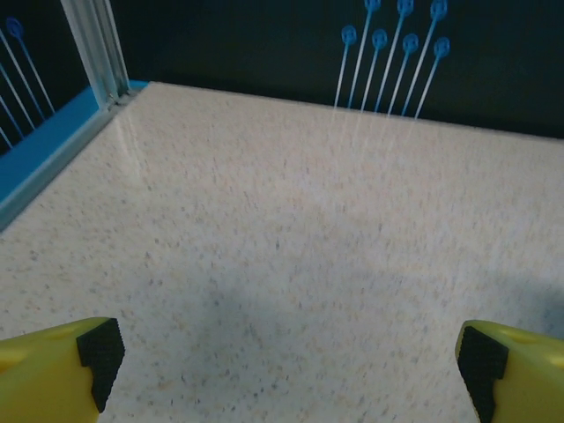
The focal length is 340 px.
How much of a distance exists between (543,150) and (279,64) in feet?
1.141

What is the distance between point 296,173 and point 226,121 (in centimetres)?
12.4

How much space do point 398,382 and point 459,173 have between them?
0.819 ft

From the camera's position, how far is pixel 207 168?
350mm

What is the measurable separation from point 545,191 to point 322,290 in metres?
0.283

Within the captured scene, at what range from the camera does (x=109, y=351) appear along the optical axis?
89mm

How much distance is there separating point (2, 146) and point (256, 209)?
279 millimetres

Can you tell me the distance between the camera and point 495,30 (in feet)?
1.266

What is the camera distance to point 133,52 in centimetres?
47.3

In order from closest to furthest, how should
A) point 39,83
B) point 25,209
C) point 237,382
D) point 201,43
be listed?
point 237,382, point 25,209, point 39,83, point 201,43

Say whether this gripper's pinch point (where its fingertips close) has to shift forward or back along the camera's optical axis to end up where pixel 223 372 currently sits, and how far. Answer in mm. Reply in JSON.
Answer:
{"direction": "forward", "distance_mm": 120}

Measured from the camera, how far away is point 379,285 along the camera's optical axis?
0.869ft

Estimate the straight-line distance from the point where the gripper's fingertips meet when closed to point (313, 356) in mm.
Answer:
145

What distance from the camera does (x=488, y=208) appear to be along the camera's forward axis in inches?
13.23

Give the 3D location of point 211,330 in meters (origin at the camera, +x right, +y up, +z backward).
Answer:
(-0.047, -0.081, -0.231)

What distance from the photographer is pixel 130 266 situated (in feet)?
0.861

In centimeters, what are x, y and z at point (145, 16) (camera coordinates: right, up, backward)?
(-17.5, 25.0, -43.6)

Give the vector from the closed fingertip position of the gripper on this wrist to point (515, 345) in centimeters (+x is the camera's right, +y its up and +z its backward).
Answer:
(4.9, 0.5, 2.1)

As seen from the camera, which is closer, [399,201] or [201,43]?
[399,201]

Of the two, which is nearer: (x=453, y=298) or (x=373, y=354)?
(x=373, y=354)

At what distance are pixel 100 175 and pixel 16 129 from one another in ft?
0.422

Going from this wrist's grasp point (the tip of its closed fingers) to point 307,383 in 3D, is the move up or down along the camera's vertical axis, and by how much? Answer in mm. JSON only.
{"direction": "down", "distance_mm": 73}

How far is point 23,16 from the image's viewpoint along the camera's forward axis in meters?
0.354

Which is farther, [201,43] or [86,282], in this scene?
[201,43]

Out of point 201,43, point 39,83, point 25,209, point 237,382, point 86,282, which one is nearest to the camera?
point 237,382

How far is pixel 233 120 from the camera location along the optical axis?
1.374 feet

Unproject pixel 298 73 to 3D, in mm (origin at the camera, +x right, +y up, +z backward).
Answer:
(22, 183, -456)
